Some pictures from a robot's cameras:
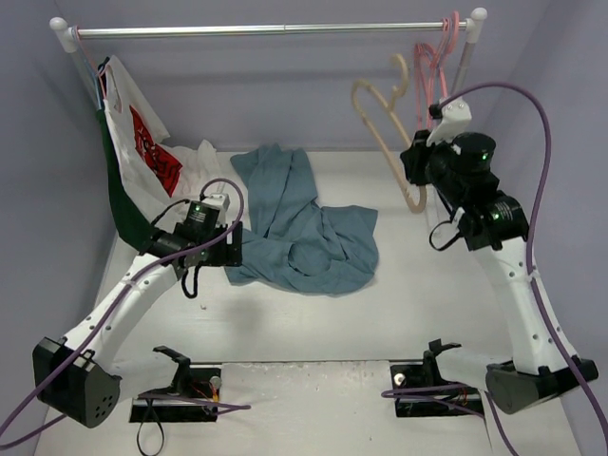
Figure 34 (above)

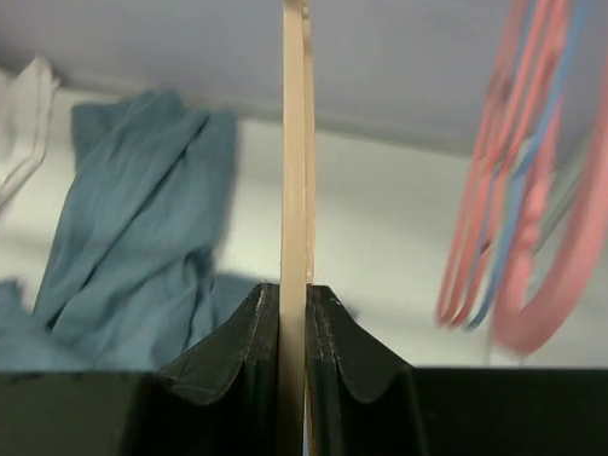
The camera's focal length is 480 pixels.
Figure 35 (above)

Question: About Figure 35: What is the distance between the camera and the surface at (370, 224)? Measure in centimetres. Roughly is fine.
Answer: 61 cm

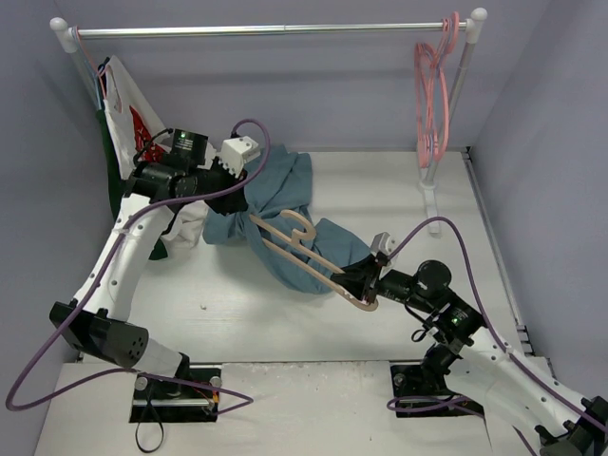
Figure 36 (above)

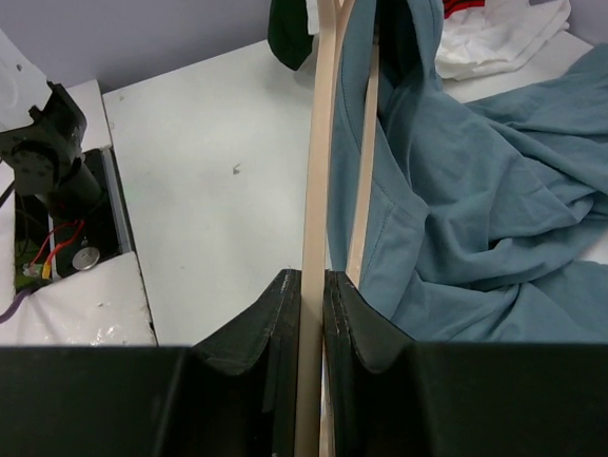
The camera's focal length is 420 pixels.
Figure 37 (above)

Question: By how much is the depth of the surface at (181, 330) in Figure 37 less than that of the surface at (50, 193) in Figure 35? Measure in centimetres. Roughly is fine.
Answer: 24 cm

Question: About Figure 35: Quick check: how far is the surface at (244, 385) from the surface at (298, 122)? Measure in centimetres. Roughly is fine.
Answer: 8 cm

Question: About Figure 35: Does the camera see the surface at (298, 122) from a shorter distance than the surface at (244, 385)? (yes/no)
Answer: no

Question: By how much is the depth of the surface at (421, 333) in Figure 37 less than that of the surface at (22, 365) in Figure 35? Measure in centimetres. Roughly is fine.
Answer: 14 cm

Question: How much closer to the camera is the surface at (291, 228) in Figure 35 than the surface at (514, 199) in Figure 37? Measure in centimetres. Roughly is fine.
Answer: 27 cm

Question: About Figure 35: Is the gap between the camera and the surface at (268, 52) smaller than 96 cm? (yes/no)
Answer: yes

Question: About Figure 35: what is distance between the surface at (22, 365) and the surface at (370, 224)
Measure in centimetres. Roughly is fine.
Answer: 43 cm

